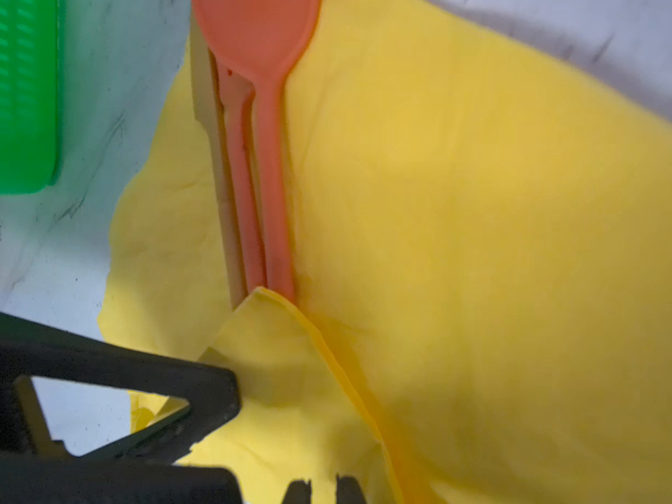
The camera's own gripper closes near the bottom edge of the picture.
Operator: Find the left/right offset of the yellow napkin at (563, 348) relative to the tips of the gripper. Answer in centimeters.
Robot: right by 4.8 centimeters
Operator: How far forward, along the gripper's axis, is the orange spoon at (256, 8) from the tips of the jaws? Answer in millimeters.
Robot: approximately 67 millimeters
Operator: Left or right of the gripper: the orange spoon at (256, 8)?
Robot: left
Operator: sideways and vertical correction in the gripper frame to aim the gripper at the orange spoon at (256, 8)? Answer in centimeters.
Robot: left by 1.6 centimeters, up by 10.7 centimeters
